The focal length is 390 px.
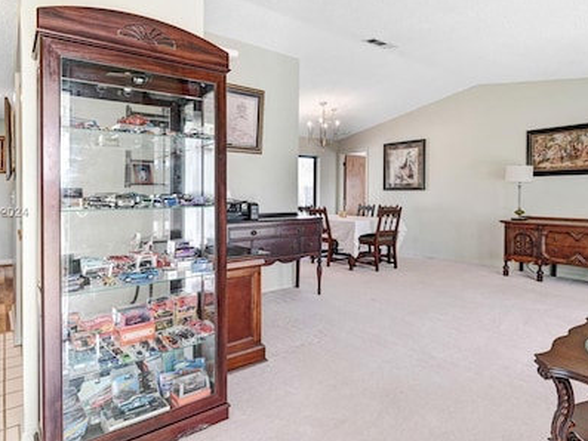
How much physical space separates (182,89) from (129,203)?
62 cm

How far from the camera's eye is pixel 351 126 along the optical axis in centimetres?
776

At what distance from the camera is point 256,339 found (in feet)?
8.56

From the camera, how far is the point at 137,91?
6.25 ft

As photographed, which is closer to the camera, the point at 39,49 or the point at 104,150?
the point at 39,49

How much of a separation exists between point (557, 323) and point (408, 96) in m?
4.27

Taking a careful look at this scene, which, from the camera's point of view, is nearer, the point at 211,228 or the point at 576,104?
the point at 211,228

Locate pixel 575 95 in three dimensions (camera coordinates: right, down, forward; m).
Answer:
(3.70, -1.64, 4.87)

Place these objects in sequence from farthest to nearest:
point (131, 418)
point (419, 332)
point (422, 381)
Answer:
point (419, 332)
point (422, 381)
point (131, 418)

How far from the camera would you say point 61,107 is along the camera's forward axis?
157 cm

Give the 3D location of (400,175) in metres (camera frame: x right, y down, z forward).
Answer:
(2.02, -0.85, 7.16)

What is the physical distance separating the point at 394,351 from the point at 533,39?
3.43 m

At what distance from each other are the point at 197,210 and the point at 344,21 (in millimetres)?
2655

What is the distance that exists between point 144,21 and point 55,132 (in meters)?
0.59

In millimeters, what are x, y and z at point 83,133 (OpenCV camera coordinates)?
(-940, -392, 1786)

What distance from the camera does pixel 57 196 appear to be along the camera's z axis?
152 cm

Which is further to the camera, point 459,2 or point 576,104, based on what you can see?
point 576,104

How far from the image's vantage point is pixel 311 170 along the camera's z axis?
8.71 meters

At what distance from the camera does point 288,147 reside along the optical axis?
4.61m

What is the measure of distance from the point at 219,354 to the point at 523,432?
4.81 feet

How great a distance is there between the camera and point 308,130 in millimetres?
7667

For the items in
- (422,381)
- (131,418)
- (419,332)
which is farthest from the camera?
(419,332)

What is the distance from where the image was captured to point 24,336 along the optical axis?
1.75m
